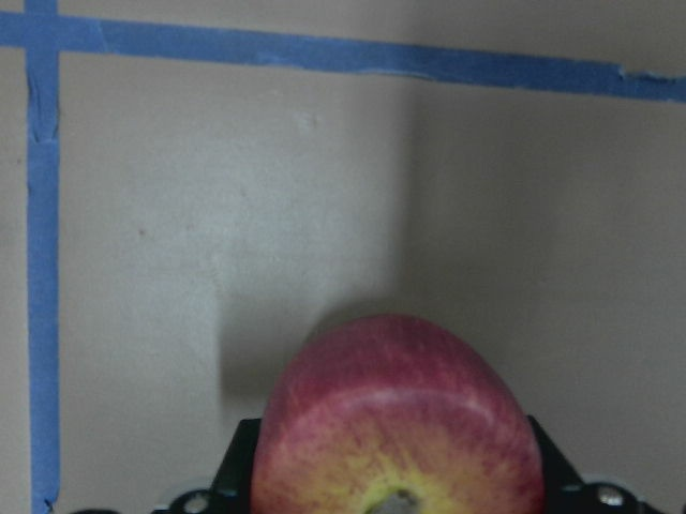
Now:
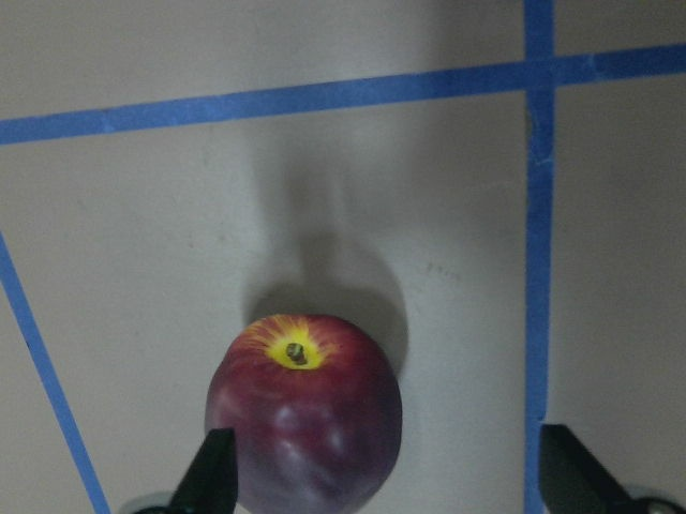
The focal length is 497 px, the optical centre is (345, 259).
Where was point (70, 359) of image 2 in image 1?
out of view
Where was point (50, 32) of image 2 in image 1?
out of view
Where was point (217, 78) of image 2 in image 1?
out of view
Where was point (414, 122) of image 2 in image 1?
out of view
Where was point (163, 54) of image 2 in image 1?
out of view
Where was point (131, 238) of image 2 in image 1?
out of view
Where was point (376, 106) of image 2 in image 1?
out of view
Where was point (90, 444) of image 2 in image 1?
out of view
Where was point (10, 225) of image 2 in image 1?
out of view
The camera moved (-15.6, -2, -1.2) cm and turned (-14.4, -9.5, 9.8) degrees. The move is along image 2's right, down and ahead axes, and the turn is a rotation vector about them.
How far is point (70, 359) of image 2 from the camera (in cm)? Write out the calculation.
In image 1: out of view, so can't triangulate
Depth ≈ 23.5 cm
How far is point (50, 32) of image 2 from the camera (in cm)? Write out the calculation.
In image 1: out of view, so can't triangulate
Depth ≈ 17.9 cm
